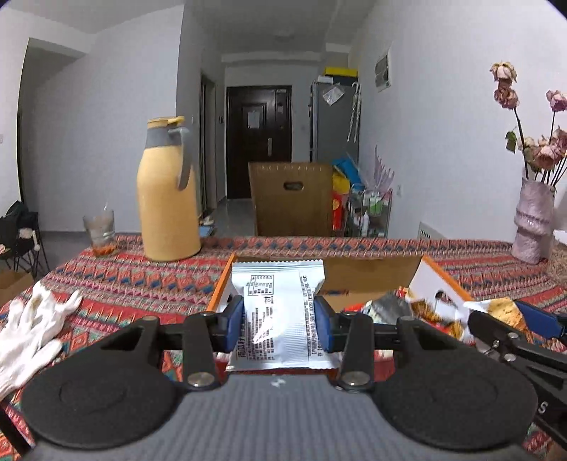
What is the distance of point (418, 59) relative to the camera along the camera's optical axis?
4.164 feet

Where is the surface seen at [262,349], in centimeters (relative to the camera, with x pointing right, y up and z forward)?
(-0.9, -5.7, 12.6)

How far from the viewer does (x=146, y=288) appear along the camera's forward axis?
0.43 meters

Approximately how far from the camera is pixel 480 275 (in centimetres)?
46.4

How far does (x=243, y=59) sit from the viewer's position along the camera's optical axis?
12.405 ft

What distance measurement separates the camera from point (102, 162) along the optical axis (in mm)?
2463

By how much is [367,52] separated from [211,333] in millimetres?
3075

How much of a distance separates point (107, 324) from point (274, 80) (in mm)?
4778

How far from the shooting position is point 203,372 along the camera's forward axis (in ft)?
0.20

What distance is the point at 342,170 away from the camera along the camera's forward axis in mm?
2654

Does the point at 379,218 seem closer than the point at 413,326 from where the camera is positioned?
No

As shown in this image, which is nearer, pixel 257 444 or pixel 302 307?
pixel 257 444

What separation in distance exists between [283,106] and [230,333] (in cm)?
484.0

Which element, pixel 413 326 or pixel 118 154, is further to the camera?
pixel 118 154

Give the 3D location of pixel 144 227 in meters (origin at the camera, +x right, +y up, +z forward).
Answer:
(-0.297, 0.020, 0.530)

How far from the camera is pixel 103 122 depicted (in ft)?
7.58

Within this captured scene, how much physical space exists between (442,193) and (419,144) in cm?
41.4
